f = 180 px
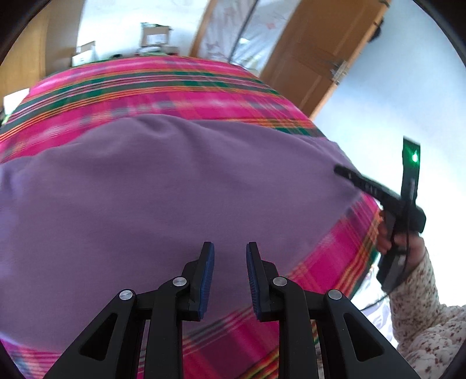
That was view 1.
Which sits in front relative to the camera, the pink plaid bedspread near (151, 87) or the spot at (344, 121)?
pink plaid bedspread near (151, 87)
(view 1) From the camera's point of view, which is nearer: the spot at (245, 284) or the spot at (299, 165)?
spot at (245, 284)
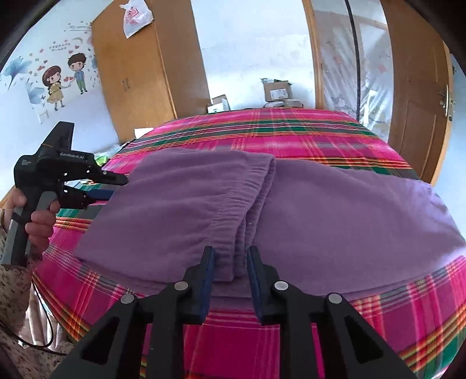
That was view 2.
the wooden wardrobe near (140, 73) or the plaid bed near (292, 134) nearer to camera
plaid bed
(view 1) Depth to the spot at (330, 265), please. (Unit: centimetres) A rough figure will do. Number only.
19
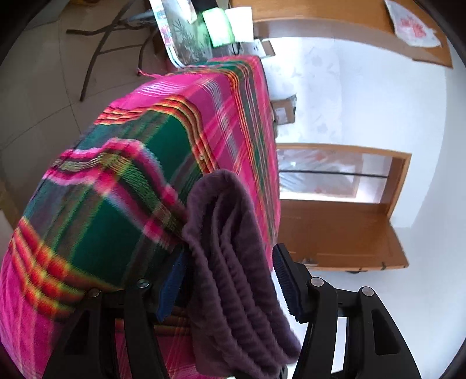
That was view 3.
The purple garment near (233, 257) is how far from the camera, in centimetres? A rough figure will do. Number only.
12
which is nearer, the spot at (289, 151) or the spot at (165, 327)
spot at (165, 327)
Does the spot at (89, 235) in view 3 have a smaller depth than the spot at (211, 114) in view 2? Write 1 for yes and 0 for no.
1
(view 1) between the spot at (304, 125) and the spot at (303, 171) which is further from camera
spot at (304, 125)
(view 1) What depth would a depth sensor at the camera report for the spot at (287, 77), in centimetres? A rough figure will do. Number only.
122
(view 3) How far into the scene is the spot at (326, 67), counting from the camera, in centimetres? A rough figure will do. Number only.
98
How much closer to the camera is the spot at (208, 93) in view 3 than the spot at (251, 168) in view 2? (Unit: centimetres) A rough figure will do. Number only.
4
